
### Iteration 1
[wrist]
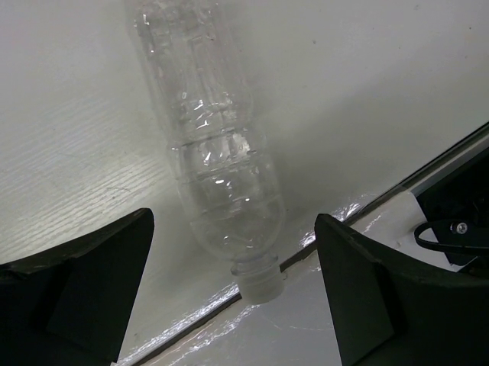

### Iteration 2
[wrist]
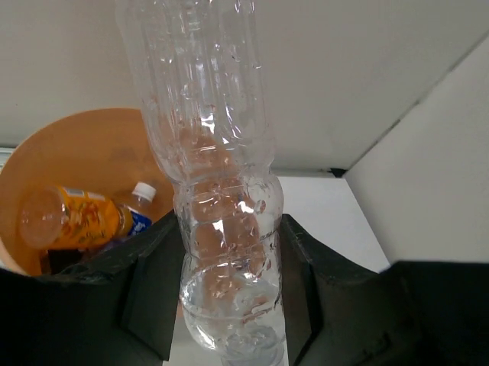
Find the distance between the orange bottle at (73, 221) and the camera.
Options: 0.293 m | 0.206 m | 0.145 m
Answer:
0.293 m
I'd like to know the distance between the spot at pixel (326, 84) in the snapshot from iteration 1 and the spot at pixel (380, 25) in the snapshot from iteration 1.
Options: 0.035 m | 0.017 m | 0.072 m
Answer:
0.072 m
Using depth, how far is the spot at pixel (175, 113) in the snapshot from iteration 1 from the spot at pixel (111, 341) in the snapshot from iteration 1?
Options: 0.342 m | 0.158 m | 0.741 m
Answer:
0.158 m
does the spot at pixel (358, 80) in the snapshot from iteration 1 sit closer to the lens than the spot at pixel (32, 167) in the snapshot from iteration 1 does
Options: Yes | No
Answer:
No
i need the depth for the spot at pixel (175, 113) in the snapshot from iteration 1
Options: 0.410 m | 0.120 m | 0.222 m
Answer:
0.222 m
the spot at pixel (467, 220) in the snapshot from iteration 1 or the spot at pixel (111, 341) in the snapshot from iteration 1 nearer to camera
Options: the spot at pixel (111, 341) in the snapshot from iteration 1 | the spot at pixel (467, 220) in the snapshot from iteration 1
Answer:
the spot at pixel (111, 341) in the snapshot from iteration 1
